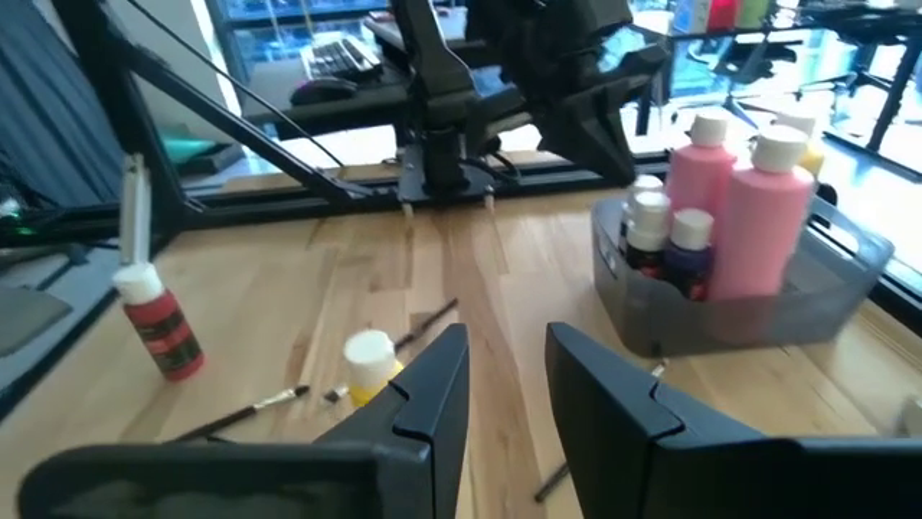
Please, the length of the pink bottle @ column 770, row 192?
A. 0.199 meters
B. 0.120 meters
B

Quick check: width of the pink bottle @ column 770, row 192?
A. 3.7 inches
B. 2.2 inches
B

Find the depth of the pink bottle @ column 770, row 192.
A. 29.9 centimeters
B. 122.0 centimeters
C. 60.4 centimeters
A

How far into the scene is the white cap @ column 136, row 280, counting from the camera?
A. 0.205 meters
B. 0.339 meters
B

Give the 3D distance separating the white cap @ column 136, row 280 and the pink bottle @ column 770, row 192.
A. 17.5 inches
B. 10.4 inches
A

